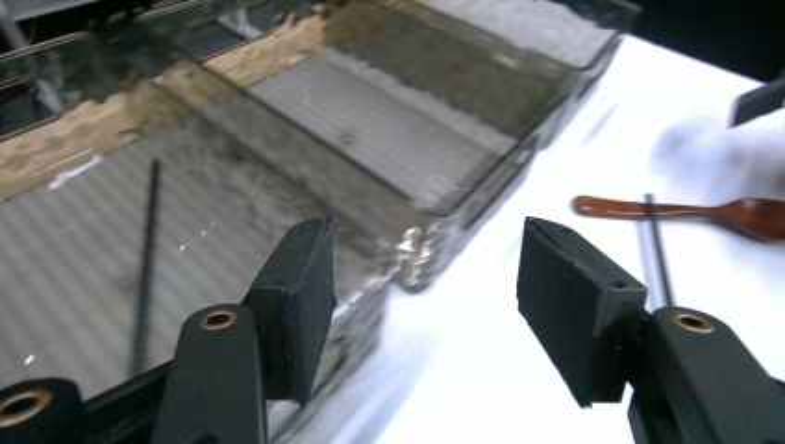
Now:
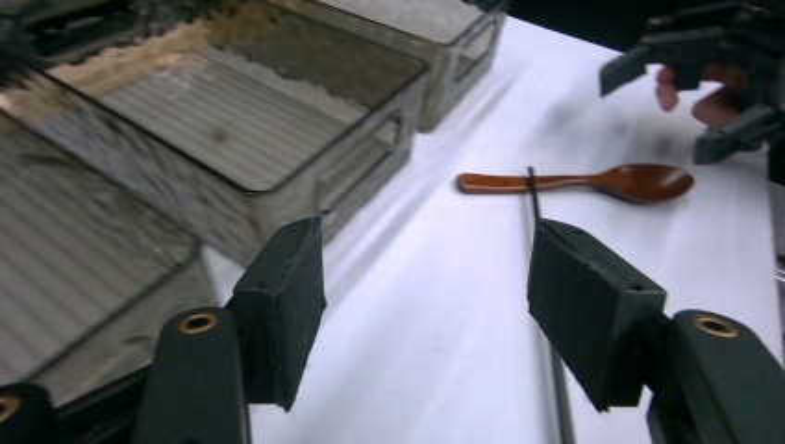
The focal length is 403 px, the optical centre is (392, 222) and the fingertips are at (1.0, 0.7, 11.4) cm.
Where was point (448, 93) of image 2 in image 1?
[569, 112]
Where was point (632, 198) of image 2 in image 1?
[754, 234]
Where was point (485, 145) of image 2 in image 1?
[600, 166]
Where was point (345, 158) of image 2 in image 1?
[496, 180]
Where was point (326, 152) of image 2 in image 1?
[488, 176]
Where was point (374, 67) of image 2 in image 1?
[502, 84]
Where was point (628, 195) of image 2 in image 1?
[749, 230]
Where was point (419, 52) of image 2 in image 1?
[551, 74]
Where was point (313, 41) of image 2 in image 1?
[436, 51]
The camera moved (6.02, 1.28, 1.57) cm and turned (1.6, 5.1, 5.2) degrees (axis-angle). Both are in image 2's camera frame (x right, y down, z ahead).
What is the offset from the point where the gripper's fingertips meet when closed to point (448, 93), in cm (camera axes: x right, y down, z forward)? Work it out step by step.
In image 1: (569, 112)
Lens distortion: small
With the camera's turn undone = (569, 112) rotated by (-1.6, -5.1, -5.2) degrees = (517, 114)
Shift in x = 517 - 448 = 69 px
Pixels from centre = 517 - 392 = 125 px
Depth = (focal length · move right - pixels from centre · move ahead) / shift = (403 · 6.02 - 125 · 1.57) / 69 = (2426.06 - 196.25) / 69 = 2229.81 / 69 = 32.3 cm
Right of the camera = (x - centre x) · depth / focal length = (448 - 392) · 32.3 / 403 = 4.5 cm
Down from the camera = (y - centre y) · depth / focal length = (93 - 222) · 32.3 / 403 = -10.3 cm
Offset = (right, down, depth) - fingertips = (4.5, -10.3, 32.3) - (1.0, 0.7, 11.4) = (3.5, -11.0, 20.9) cm
Would the fingertips close on that exact spot? no
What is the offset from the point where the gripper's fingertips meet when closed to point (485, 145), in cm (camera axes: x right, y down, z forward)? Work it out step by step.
In image 1: (600, 166)
Lens distortion: small
With the camera's turn undone = (600, 166) rotated by (-1.6, -5.1, -5.2) degrees = (551, 163)
Shift in x = 551 - 485 = 66 px
Pixels from centre = 551 - 392 = 159 px
Depth = (focal length · move right - pixels from centre · move ahead) / shift = (403 · 6.02 - 159 · 1.57) / 66 = (2426.06 - 249.63) / 66 = 2176.43 / 66 = 33.0 cm
Right of the camera = (x - centre x) · depth / focal length = (485 - 392) · 33.0 / 403 = 7.6 cm
Down from the camera = (y - centre y) · depth / focal length = (145 - 222) · 33.0 / 403 = -6.3 cm
Offset = (right, down, depth) - fingertips = (7.6, -6.3, 33.0) - (1.0, 0.7, 11.4) = (6.6, -7.0, 21.6) cm
Would the fingertips close on that exact spot? no
